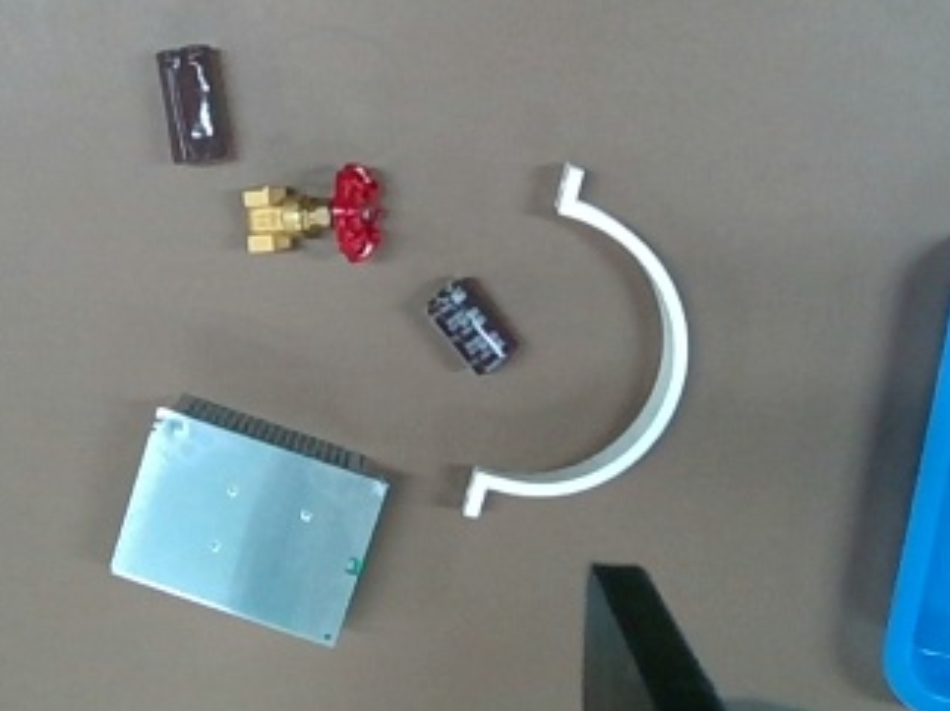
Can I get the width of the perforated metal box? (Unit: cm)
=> approximately 12.8 cm
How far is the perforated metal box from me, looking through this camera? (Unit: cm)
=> approximately 61.4 cm
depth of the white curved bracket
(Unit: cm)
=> approximately 61.7 cm
